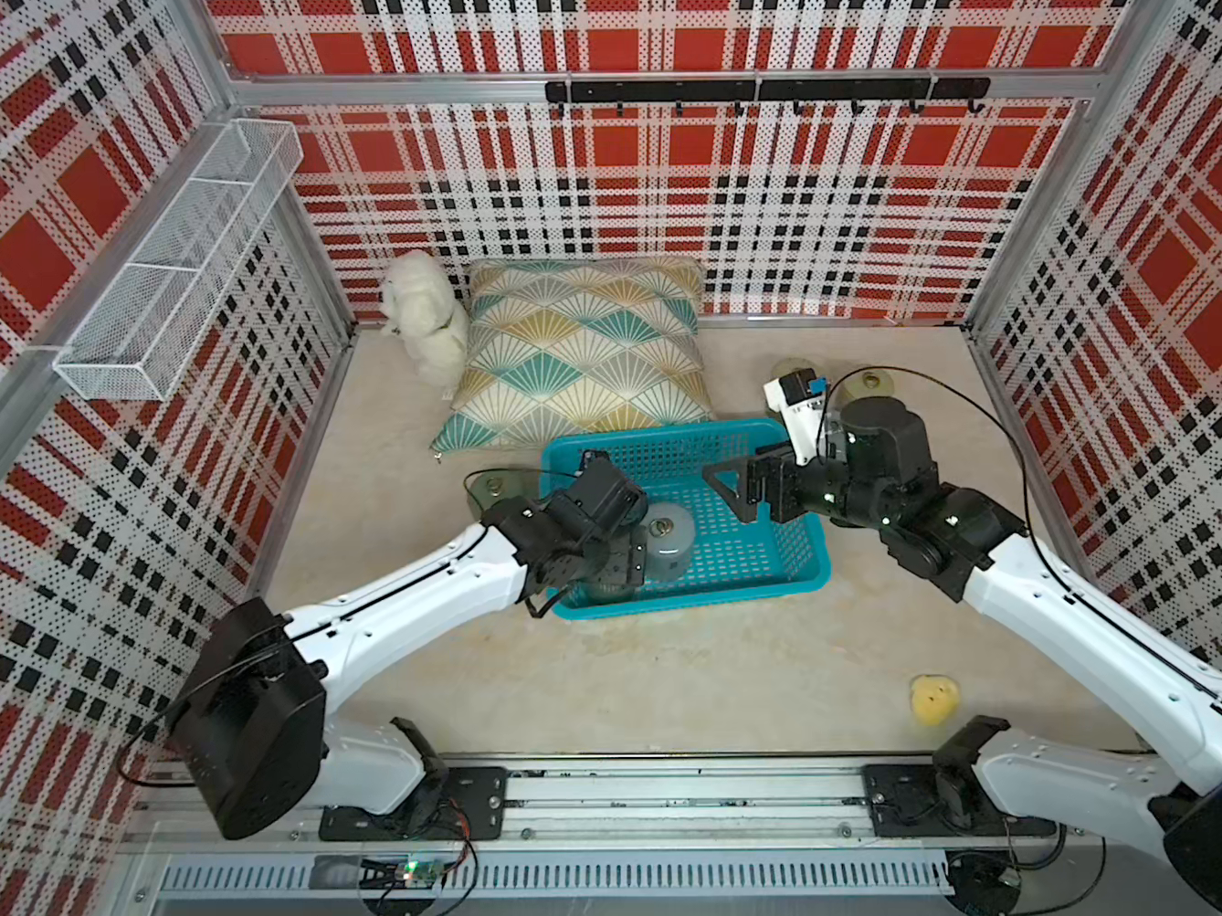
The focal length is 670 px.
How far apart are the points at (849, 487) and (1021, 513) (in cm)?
14.1
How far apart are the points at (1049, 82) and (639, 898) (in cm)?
111.1
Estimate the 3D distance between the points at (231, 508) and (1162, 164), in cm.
132.1
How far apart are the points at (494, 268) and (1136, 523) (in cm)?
102.0
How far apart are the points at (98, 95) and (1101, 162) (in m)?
1.266
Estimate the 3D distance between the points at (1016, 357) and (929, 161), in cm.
38.8
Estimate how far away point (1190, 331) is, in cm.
80.7
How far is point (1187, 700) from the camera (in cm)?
42.5
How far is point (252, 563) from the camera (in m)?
0.988
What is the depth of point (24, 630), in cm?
61.6
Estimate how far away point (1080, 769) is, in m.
0.550
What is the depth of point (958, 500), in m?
0.561
